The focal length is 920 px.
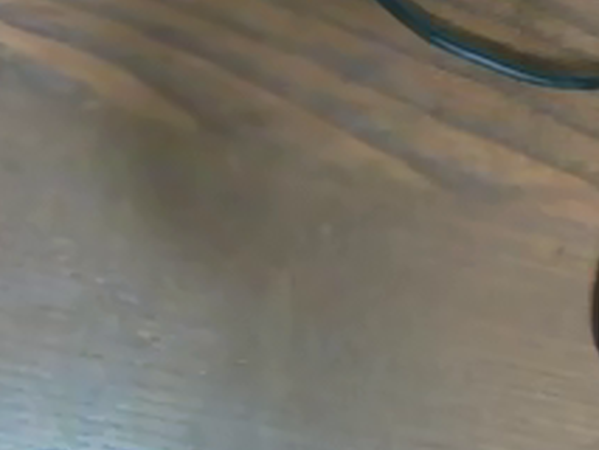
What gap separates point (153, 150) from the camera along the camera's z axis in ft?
0.939

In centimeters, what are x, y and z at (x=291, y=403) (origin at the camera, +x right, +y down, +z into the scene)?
(-0.2, 5.6, 28.4)

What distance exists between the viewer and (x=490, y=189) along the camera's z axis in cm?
29.8

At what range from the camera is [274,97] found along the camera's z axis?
29.2 cm

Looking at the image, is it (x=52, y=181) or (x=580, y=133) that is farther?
(x=580, y=133)

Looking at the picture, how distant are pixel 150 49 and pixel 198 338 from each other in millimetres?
88

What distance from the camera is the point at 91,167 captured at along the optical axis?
0.284 meters

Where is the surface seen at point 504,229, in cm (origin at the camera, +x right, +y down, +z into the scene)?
(6.8, 0.1, 29.7)

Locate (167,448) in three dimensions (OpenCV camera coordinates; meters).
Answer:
(-0.039, 0.068, 0.279)

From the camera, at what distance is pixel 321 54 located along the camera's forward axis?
29.5 cm

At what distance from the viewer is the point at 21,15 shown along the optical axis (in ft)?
0.938

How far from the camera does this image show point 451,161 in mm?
297

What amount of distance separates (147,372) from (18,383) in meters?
0.036

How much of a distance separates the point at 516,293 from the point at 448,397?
0.135ft

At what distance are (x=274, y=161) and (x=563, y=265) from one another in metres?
0.101

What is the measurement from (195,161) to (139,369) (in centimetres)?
6.5

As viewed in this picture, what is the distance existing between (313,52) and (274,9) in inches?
0.68

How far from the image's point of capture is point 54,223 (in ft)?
0.923

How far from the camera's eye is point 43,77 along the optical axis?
0.285 meters
